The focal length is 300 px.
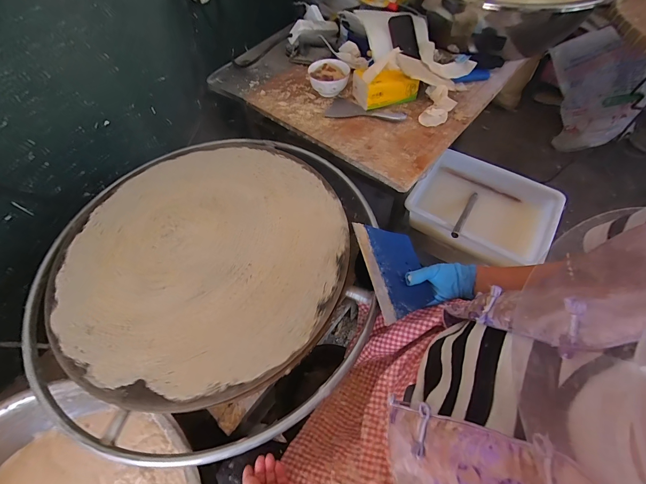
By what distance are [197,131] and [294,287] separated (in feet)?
2.838

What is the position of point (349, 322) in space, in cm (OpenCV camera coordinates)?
(9.6, 28.7, 106.3)

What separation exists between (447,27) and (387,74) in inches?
11.70

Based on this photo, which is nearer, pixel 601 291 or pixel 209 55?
pixel 601 291

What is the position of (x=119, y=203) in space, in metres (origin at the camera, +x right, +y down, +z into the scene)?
(-0.453, -0.086, 0.667)

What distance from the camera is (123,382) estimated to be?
1.549 feet

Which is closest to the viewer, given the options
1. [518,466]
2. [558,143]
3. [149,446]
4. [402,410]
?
[518,466]

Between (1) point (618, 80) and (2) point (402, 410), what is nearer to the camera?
(2) point (402, 410)

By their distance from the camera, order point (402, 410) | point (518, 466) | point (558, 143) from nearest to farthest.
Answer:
point (518, 466), point (402, 410), point (558, 143)

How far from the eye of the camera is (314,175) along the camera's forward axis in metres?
0.687

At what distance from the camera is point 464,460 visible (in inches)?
8.23

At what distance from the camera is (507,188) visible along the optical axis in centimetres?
85.6

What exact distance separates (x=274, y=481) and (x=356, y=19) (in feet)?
3.885

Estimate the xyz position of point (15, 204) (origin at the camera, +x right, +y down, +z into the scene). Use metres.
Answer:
(-0.812, -0.100, 0.793)

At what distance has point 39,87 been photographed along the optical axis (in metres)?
0.731

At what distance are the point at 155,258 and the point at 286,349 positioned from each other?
1.067 ft

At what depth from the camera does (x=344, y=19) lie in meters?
0.988

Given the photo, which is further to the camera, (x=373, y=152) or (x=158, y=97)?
(x=158, y=97)

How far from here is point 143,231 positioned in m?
0.627

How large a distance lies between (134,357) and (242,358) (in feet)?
0.587

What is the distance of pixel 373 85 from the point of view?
2.559ft

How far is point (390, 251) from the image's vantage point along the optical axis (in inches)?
22.31

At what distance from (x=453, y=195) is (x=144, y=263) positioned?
0.845m
